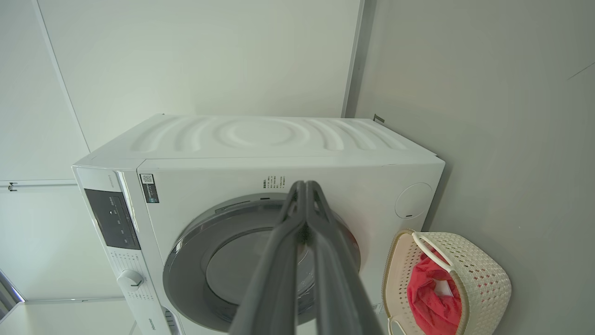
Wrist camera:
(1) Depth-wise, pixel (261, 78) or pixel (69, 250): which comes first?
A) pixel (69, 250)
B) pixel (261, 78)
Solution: B)
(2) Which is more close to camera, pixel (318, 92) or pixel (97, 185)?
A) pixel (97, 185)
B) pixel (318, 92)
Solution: A)
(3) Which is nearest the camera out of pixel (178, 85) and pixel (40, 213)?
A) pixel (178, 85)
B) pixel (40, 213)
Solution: A)
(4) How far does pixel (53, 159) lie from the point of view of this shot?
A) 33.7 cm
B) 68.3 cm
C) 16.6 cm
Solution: B)
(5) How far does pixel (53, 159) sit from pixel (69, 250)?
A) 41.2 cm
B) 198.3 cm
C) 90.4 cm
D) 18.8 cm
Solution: A)
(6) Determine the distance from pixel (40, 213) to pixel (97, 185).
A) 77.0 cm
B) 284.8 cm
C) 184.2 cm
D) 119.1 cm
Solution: A)
